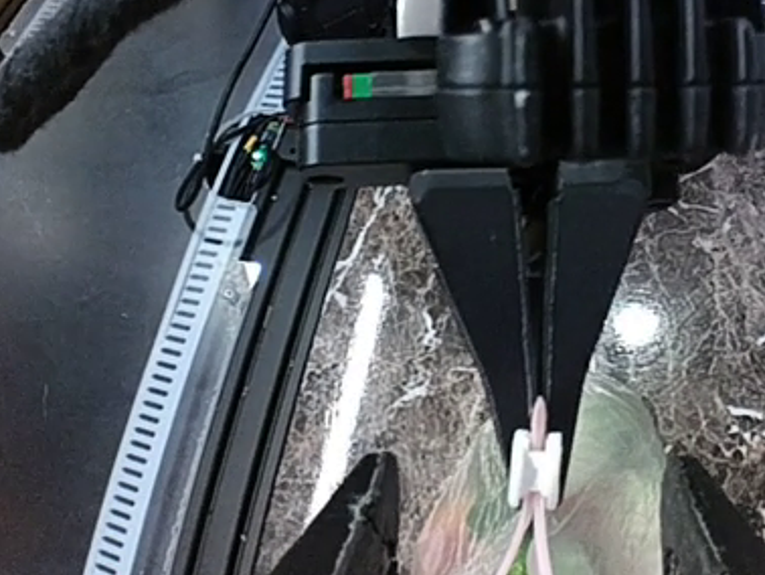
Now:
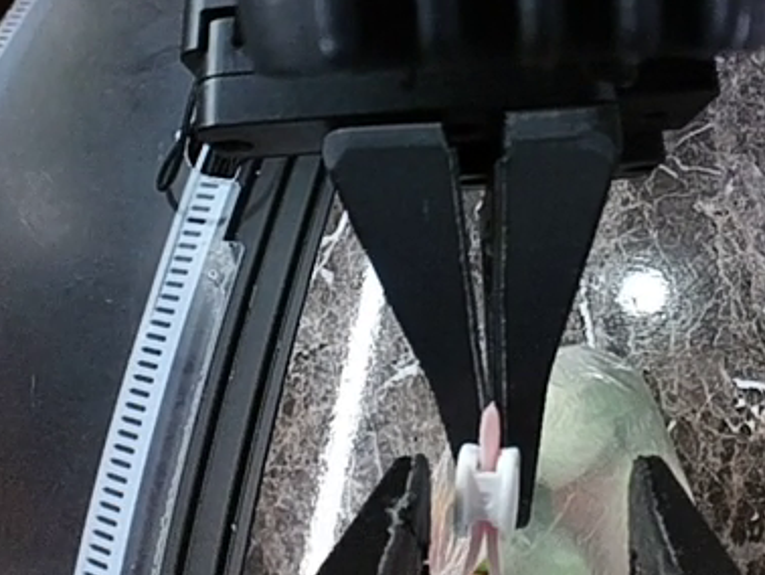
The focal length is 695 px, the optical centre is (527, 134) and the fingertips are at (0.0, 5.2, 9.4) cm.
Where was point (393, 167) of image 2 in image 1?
[468, 202]
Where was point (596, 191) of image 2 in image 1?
[629, 226]
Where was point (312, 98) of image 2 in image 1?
[402, 144]
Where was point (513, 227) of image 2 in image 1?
[561, 253]
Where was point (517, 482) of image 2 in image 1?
[558, 465]
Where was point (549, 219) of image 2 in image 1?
[591, 248]
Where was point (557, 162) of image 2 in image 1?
[599, 202]
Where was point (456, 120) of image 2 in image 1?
[518, 166]
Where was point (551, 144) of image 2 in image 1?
[595, 188]
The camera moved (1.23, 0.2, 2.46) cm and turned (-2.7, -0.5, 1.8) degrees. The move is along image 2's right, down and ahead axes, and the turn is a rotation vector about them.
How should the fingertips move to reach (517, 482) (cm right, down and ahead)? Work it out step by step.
In image 1: (558, 465)
Lens distortion: too large to triangulate
Estimated depth ≈ 11.1 cm
Right of the camera ≈ -0.2 cm
Down from the camera ≈ 6.1 cm
From the fingertips = (right, down, depth) - fingertips = (-0.2, 6.1, 11.1) - (0.0, 5.2, 9.4) = (-0.2, 0.9, 1.7) cm
Would the fingertips close on that exact spot? maybe
